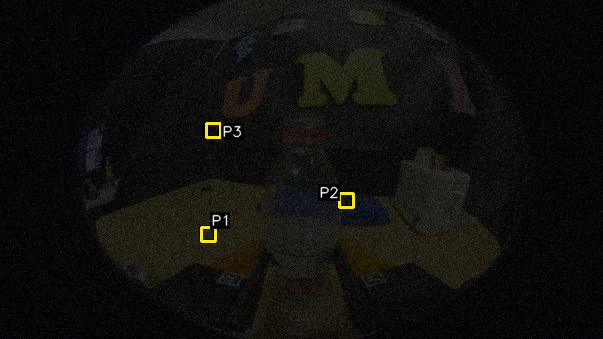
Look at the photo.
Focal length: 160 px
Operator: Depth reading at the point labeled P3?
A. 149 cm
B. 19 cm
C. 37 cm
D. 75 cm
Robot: D. 75 cm
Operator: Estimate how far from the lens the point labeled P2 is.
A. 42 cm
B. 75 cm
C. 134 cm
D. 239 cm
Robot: A. 42 cm
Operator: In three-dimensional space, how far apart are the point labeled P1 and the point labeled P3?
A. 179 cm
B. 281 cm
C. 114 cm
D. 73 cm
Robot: D. 73 cm
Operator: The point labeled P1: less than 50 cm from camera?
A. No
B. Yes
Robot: B. Yes
